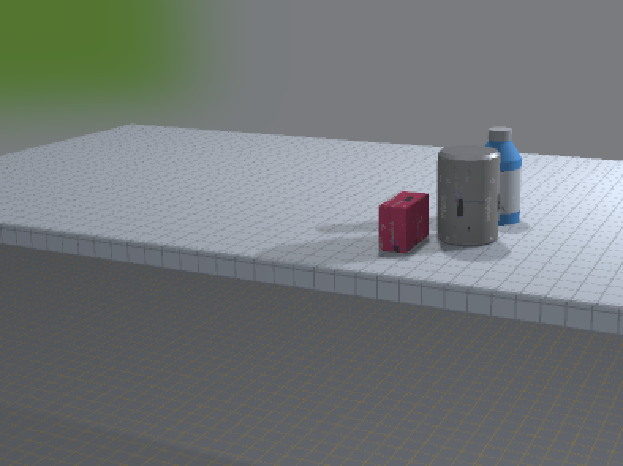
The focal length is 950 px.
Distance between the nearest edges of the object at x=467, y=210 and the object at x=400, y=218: 12mm
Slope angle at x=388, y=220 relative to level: 90 degrees
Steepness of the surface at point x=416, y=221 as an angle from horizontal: 90 degrees
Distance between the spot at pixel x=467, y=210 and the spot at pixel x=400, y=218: 81mm
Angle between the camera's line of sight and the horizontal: 16 degrees
